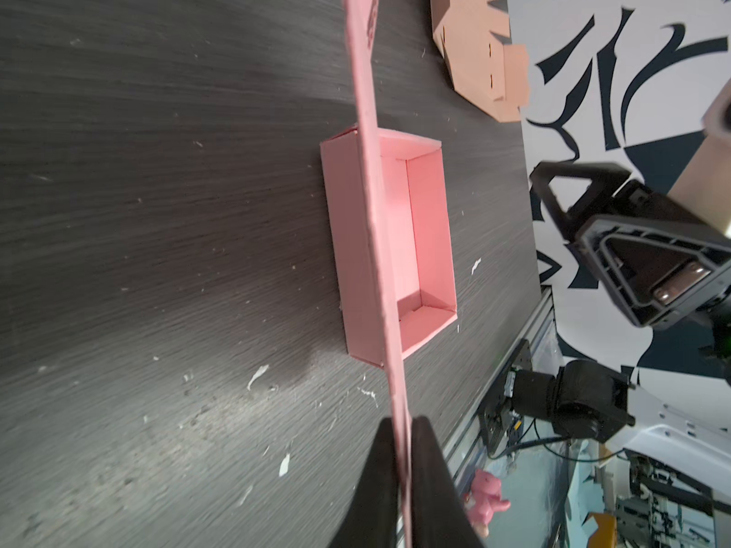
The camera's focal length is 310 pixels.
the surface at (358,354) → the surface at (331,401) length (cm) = 3.7
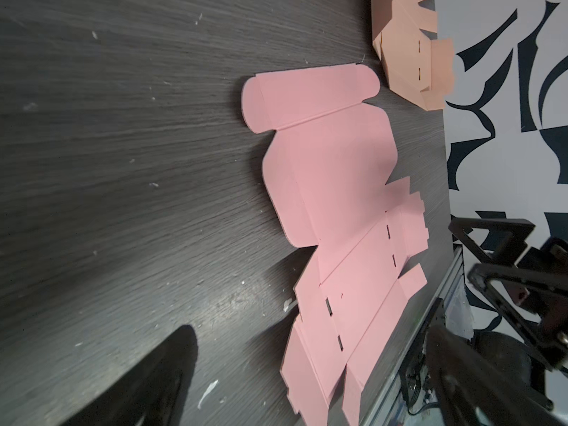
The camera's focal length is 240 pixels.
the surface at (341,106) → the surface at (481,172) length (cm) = 48.5
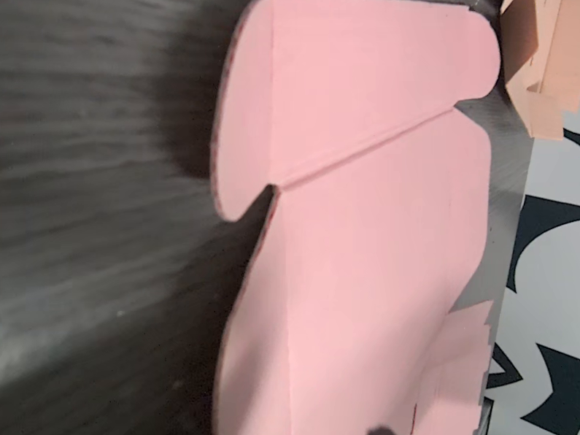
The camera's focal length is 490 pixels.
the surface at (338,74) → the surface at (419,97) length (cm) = 6.6
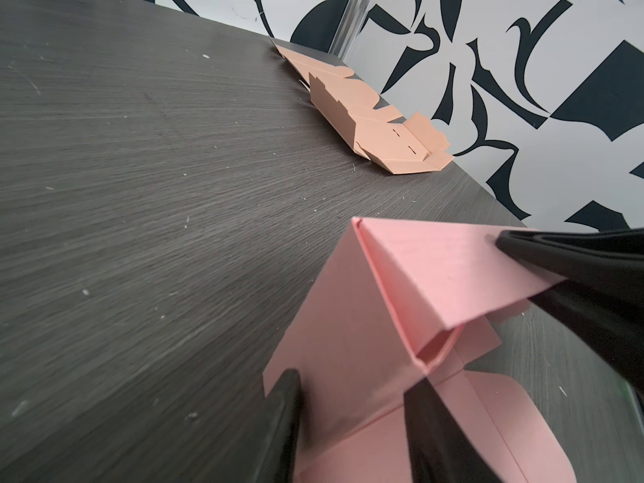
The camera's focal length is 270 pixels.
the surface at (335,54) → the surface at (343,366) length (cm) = 75.1
